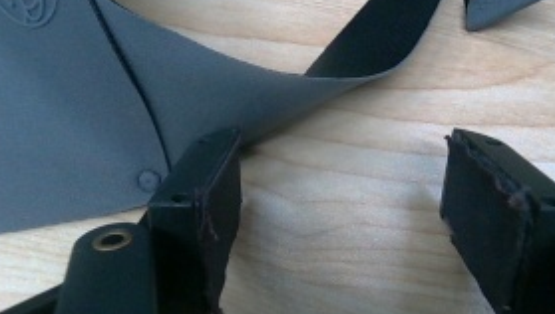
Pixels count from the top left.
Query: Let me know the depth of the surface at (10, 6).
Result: That's 95 mm.
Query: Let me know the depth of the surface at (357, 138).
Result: That's 120 mm.
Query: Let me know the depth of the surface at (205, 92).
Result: That's 99 mm.
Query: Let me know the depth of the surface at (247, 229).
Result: That's 109 mm.
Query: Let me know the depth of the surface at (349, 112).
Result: That's 124 mm.
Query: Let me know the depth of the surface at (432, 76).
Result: That's 129 mm.
